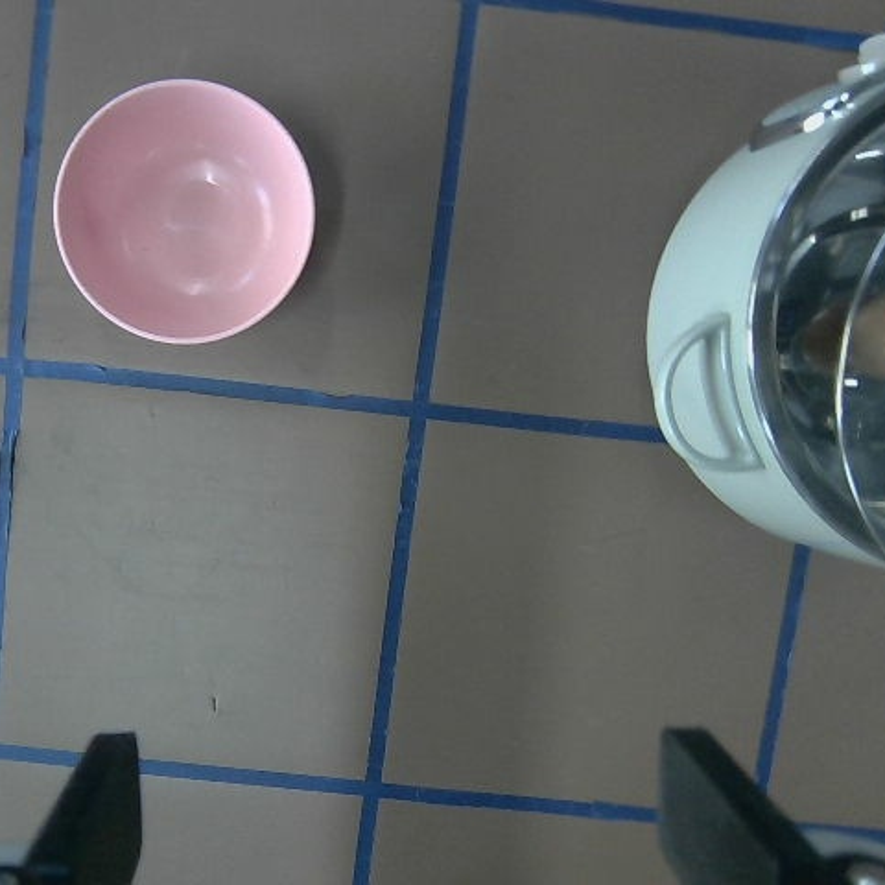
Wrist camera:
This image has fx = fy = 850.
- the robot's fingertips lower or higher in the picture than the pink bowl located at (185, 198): Lower.
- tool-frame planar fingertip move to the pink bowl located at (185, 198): 9.4 centimetres left / 16.3 centimetres up.
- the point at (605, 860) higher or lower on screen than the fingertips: Lower.
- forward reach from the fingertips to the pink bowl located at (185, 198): 34.4 centimetres.
